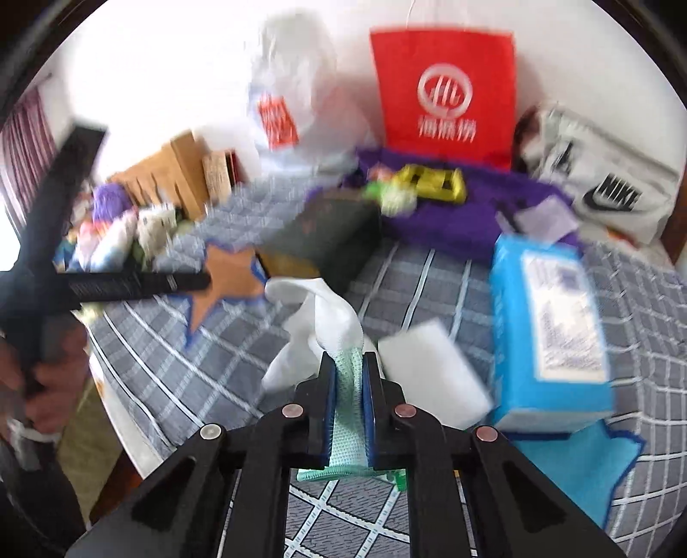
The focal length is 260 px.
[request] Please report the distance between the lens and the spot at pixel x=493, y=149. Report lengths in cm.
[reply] 33.4 cm
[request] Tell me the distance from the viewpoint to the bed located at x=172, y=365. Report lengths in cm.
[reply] 23.1 cm
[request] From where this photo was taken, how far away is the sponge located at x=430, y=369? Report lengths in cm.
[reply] 15.7 cm
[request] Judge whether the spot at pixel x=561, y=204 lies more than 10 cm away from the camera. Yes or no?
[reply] Yes
